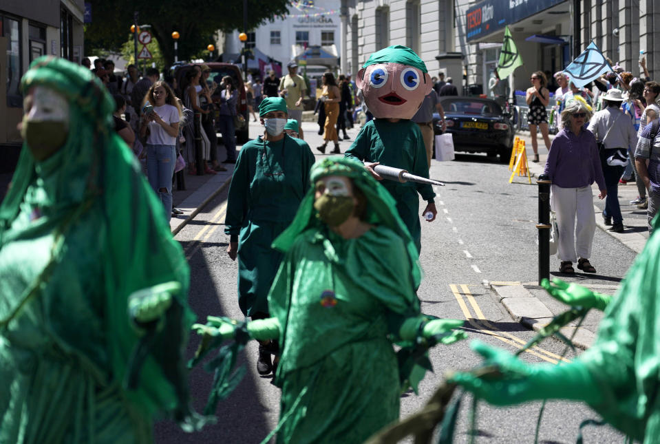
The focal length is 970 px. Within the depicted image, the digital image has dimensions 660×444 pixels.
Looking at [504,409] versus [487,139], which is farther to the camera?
[487,139]

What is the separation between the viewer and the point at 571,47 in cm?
2684

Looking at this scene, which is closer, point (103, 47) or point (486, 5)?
point (486, 5)

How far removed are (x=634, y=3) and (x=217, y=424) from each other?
20843 mm

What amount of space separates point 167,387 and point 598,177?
7694mm

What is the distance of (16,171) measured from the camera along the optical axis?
10.9ft

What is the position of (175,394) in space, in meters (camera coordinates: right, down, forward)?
(-0.49, 0.54, 3.06)

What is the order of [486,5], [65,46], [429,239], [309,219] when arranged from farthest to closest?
[486,5], [65,46], [429,239], [309,219]

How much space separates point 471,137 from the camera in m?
21.2

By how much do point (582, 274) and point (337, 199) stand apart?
6.56 m

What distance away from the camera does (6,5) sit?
1777cm

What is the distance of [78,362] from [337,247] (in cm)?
130

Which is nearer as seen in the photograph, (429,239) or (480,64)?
(429,239)

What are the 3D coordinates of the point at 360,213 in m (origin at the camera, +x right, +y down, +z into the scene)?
(0.13, -0.03, 4.07)

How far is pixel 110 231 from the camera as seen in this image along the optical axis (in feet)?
10.0

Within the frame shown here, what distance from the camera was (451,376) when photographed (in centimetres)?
286

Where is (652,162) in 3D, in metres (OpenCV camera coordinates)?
(3.45, -0.63, 10.44)

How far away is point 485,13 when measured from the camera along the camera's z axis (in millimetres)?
38938

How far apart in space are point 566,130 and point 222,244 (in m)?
4.19

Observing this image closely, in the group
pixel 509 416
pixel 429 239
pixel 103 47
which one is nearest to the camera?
pixel 509 416

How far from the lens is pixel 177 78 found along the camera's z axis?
18.6 m

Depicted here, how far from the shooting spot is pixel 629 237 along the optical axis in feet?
39.8

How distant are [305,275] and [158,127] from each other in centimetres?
771
